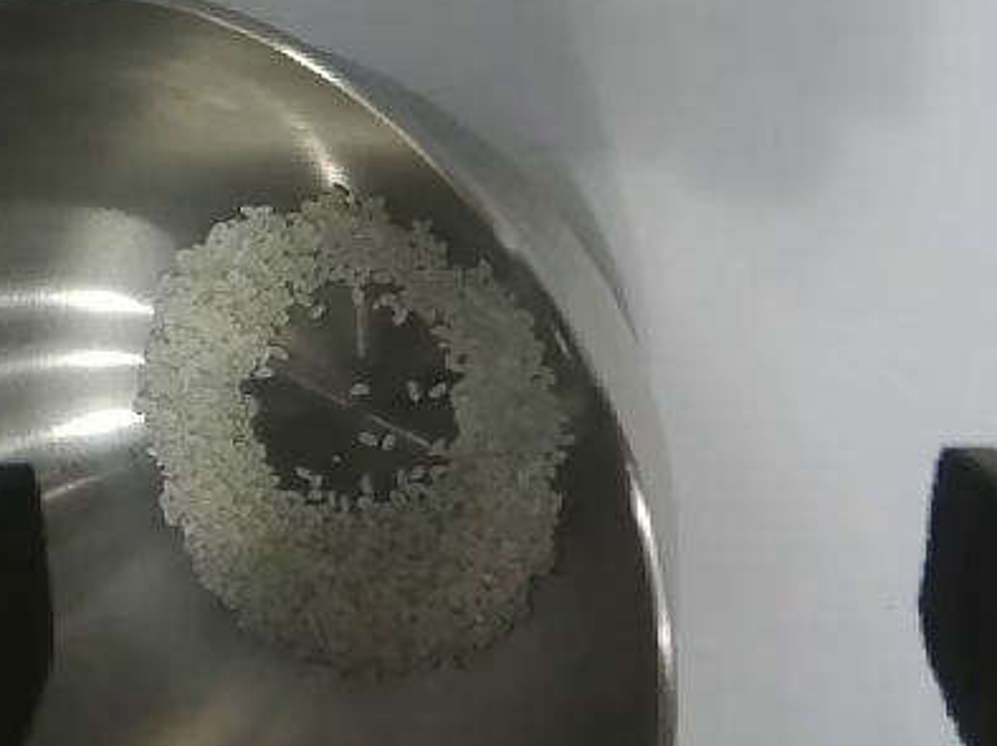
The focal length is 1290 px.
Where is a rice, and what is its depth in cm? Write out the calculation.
Pixel: (370, 582)
Endpoints: (306, 203), (409, 667)
Span in pixels = √((409 − 306)² + (667 − 203)²) = 475 px
Physical span ≈ 10.5 cm
Distance = focal length × physical span / span in pixels = 1290 × 10.5 / 475 = 28.5 cm
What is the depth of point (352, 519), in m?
0.294
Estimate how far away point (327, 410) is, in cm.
29.6
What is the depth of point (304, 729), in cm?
28.4
